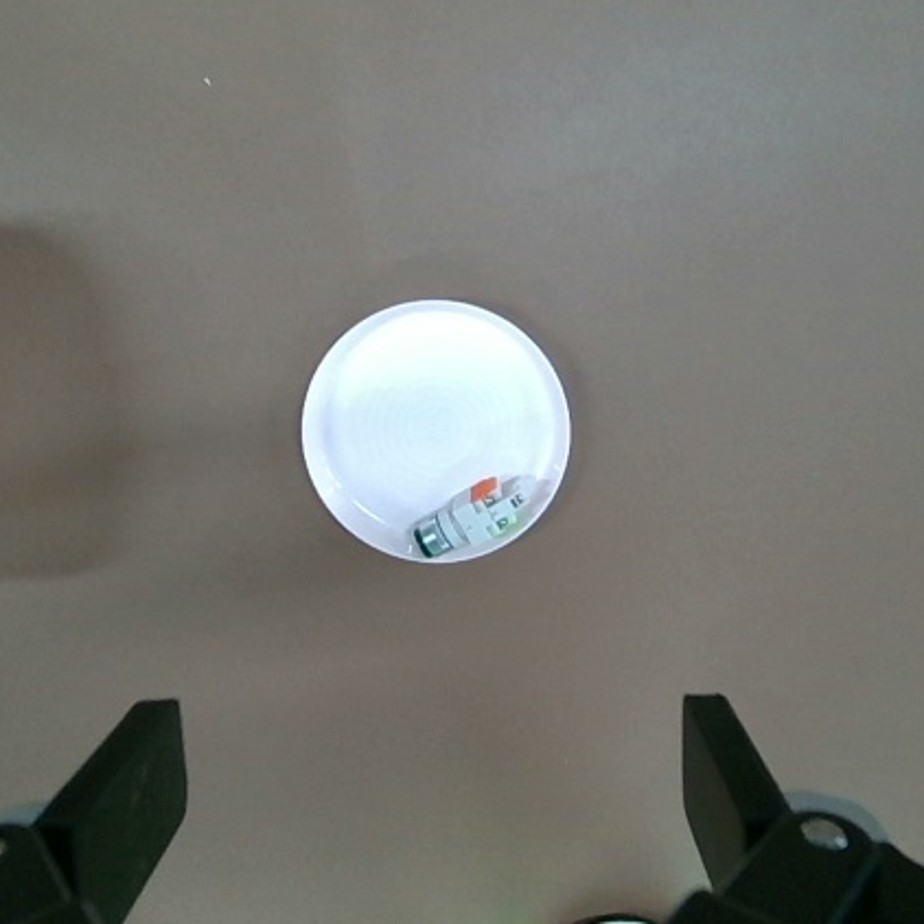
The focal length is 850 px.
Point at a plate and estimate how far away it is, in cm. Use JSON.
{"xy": [432, 399], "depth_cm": 59.5}
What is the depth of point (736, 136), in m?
0.564
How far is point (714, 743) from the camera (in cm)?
12.9
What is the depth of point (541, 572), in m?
0.621
